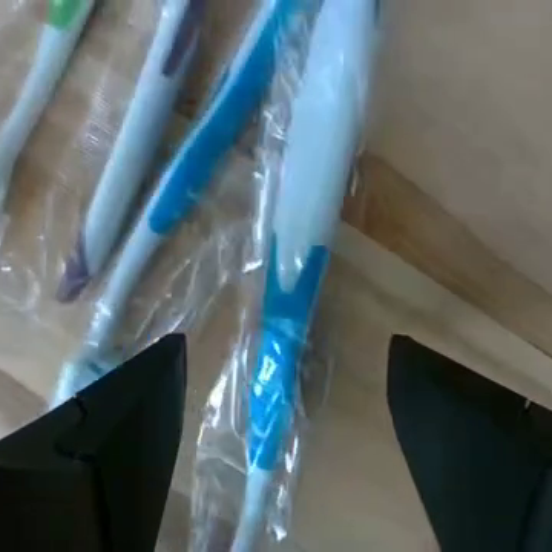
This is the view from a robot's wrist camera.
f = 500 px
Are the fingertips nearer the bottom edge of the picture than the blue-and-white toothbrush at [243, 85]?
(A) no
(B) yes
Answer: (B)
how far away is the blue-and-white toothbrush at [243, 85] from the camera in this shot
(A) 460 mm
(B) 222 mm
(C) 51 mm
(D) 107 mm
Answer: (D)
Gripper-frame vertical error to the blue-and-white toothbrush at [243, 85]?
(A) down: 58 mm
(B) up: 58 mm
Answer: (B)
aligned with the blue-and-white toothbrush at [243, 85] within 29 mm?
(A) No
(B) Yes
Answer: (A)
